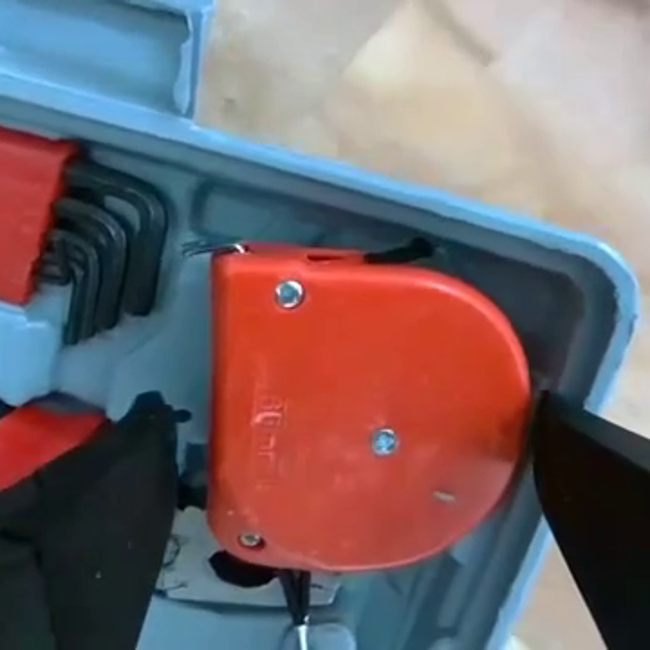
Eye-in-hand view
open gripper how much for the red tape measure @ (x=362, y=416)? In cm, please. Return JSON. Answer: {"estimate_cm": 5.4}
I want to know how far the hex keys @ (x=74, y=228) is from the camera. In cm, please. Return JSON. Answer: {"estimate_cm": 10.8}
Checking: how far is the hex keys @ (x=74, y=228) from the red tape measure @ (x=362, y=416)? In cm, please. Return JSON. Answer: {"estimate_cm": 6.3}
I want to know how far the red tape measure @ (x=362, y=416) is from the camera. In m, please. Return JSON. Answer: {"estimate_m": 0.098}
